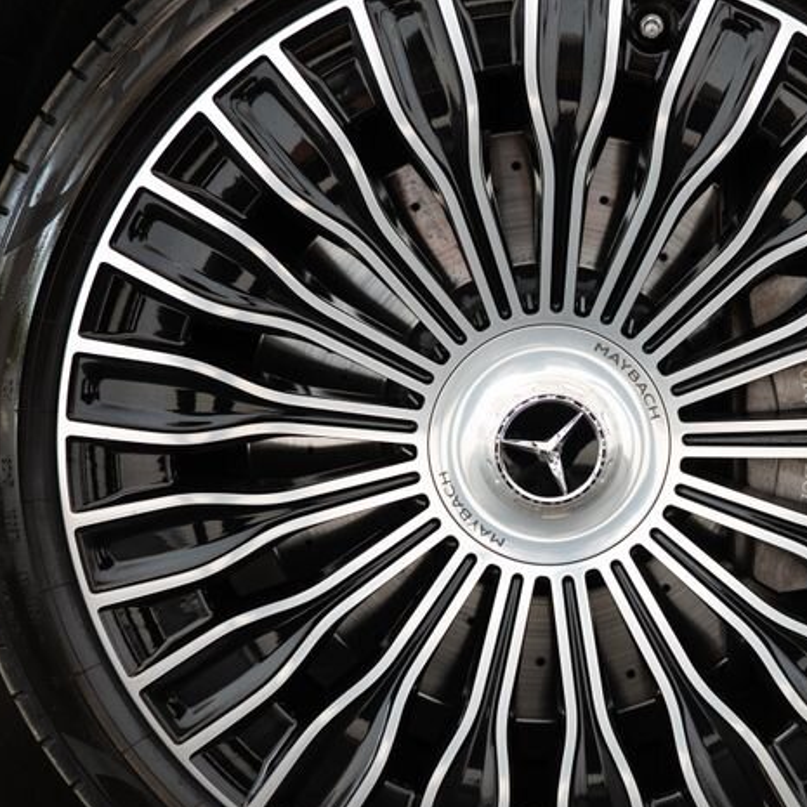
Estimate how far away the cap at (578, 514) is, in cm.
97.1
